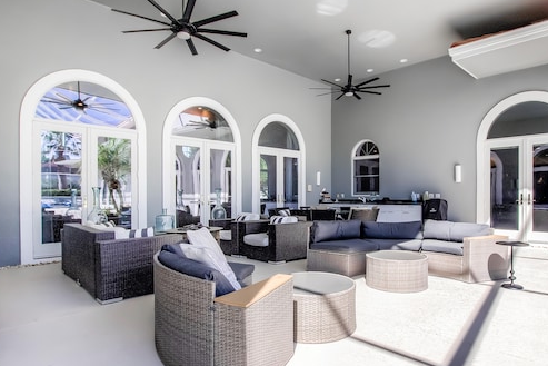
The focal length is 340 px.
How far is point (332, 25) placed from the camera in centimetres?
645

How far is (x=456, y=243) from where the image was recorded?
4.16 meters

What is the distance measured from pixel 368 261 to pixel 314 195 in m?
5.83

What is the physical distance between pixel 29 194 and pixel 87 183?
79 centimetres

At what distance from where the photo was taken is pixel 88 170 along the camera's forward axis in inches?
234

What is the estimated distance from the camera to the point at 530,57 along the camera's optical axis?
5874 millimetres

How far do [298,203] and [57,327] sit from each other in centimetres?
677

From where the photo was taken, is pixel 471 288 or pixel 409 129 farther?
pixel 409 129

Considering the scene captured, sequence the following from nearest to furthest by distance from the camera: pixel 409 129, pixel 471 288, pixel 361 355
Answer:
pixel 361 355 < pixel 471 288 < pixel 409 129

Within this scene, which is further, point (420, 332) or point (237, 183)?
point (237, 183)

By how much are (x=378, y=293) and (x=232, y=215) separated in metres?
4.72

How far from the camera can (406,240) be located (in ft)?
14.7

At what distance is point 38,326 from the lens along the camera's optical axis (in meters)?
2.90

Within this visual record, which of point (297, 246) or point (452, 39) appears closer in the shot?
point (297, 246)

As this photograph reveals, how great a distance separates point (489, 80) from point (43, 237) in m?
8.97

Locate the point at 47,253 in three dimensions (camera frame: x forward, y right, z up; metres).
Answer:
(5.50, -3.49, -1.10)

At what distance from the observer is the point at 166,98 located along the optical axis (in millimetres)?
6695

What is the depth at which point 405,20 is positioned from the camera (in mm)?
6167

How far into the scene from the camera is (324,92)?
10034 mm

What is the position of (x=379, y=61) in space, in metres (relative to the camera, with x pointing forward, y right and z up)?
(8.11, 2.60, 2.94)

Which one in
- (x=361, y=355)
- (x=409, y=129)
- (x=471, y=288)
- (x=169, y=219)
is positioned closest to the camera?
(x=361, y=355)

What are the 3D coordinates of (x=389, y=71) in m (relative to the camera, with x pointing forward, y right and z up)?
(8.70, 3.06, 2.91)

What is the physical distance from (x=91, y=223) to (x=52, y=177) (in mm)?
1995
